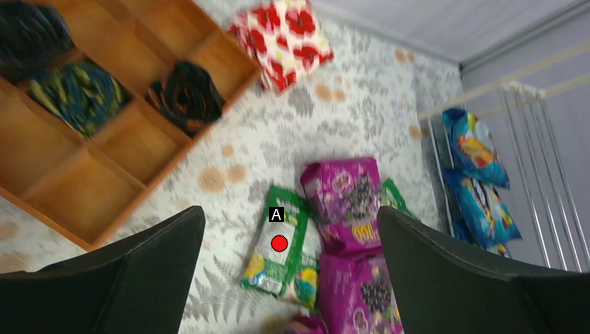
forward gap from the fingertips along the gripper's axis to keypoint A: 5 in.
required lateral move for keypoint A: Left.
